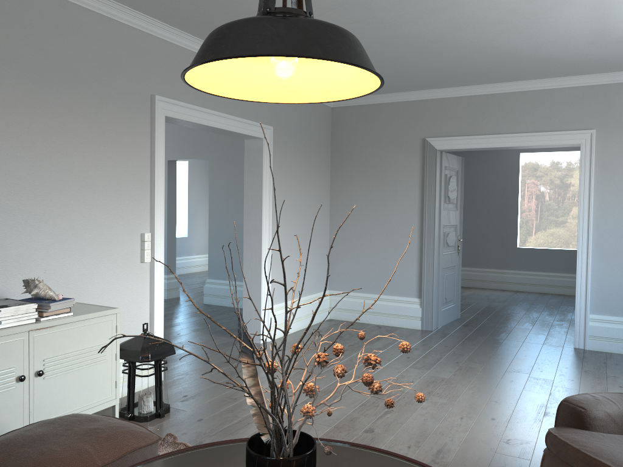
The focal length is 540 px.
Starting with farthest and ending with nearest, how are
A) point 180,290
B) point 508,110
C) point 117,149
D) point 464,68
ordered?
point 180,290 > point 508,110 > point 464,68 > point 117,149

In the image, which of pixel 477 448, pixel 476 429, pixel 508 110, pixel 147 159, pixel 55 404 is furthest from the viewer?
pixel 508 110

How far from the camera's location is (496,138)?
5.80 m

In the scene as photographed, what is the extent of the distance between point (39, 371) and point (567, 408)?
250 cm

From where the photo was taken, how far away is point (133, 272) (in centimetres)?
395

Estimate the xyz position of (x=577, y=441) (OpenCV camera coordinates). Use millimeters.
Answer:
(1056, 840, 2146)

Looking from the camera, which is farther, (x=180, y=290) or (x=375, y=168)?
(x=180, y=290)

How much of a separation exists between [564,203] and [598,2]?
28.1ft

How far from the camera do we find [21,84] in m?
3.15

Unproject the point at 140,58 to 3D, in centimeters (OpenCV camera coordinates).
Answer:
(-125, -126, 396)

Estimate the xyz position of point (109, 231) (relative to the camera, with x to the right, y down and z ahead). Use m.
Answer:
(-1.40, 0.01, 3.75)

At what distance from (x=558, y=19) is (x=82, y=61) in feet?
10.8

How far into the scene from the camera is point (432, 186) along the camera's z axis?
6145mm

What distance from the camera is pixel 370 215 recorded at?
653 centimetres

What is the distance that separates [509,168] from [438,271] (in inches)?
164

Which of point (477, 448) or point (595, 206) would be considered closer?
point (477, 448)

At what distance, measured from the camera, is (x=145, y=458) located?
218 cm

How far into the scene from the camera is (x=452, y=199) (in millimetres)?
6579

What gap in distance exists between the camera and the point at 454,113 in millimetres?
6029

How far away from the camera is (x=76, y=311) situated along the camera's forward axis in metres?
3.07

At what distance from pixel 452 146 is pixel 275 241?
7.38ft

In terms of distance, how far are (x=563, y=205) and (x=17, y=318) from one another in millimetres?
11003

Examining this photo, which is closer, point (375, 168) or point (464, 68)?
point (464, 68)
